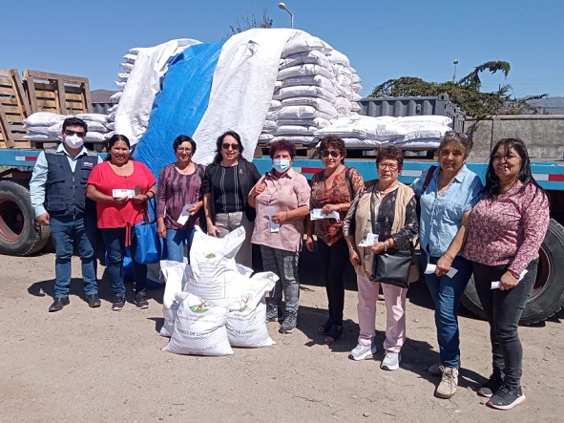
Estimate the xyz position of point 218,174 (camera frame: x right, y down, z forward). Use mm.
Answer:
(-539, -314, 4180)

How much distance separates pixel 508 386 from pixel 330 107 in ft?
10.3

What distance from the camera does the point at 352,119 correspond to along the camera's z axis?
208 inches

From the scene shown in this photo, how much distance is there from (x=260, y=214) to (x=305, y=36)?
2.25 meters

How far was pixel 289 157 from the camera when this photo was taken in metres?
3.90

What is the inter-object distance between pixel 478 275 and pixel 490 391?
77cm

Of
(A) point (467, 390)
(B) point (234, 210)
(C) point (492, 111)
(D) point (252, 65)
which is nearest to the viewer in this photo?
(A) point (467, 390)

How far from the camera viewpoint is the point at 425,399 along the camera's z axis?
10.1 ft

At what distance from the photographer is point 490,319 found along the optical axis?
3034mm

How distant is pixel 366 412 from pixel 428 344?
1235mm

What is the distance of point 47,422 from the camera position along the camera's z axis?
281 centimetres

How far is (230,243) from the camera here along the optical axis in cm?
388

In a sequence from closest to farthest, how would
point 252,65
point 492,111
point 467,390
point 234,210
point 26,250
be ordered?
point 467,390
point 234,210
point 252,65
point 26,250
point 492,111

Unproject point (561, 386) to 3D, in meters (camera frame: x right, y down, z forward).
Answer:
(1.85, 1.16, 3.28)

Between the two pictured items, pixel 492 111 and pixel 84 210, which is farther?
pixel 492 111

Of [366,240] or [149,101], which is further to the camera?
[149,101]

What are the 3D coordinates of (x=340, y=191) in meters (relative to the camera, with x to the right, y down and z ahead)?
(0.43, -0.15, 3.63)

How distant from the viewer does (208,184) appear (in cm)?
427

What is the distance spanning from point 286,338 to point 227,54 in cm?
326

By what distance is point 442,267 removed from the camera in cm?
299

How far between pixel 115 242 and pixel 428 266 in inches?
113

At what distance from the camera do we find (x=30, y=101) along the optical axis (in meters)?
7.87
